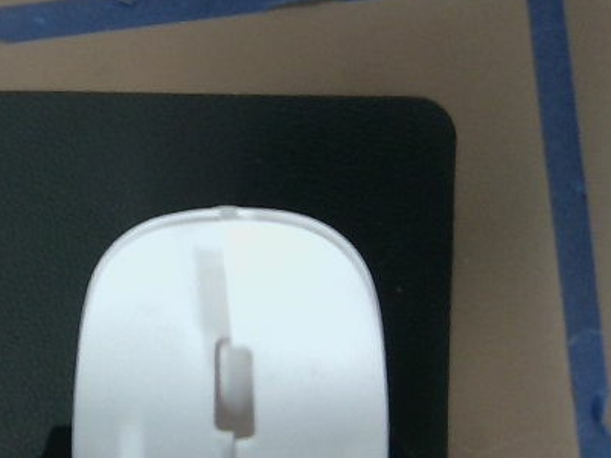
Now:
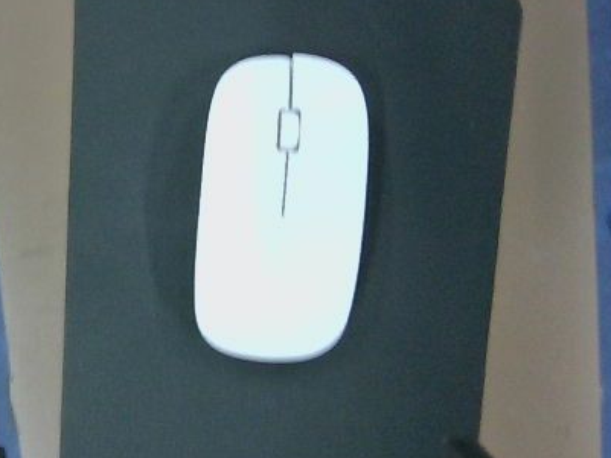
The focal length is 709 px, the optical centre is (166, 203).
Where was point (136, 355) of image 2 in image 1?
out of view
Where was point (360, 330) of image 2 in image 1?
out of view
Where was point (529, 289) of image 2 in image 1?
out of view
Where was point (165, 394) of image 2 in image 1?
out of view
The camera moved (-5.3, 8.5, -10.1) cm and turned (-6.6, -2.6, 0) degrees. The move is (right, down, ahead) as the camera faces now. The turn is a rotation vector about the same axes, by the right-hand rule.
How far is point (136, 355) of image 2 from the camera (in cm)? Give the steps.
Same point in image 1: out of view, so can't triangulate
Depth ≈ 31.8 cm
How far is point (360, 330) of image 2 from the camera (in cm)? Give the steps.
Same point in image 1: out of view, so can't triangulate
Depth ≈ 31.1 cm
